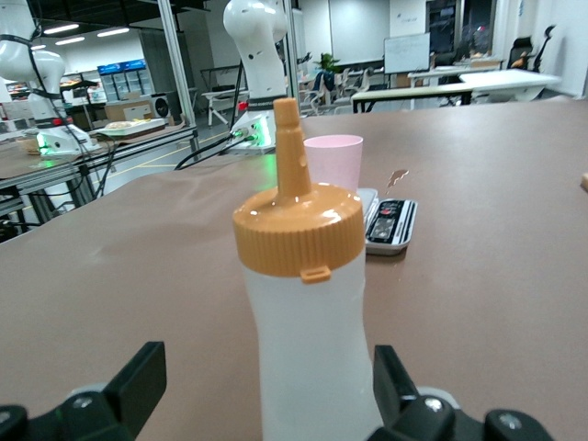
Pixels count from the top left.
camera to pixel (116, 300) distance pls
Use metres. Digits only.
0.385

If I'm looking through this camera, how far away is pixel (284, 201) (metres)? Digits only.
0.133

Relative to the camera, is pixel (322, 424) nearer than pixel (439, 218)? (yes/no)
yes

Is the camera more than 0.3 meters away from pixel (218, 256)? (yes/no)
yes

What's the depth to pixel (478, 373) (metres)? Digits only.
0.247

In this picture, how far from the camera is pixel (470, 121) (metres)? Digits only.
1.122

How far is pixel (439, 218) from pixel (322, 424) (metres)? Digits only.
0.394

